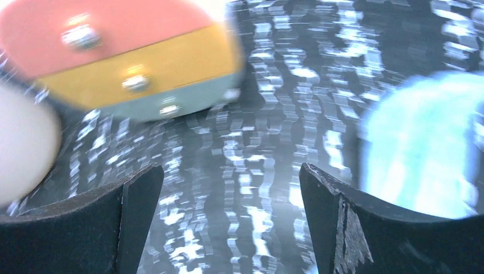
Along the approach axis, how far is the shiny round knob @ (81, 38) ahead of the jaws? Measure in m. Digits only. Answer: 0.122
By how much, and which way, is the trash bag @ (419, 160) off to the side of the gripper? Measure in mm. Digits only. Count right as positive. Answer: 183
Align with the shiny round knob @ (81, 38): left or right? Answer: left
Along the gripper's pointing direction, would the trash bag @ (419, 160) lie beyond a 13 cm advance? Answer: No.
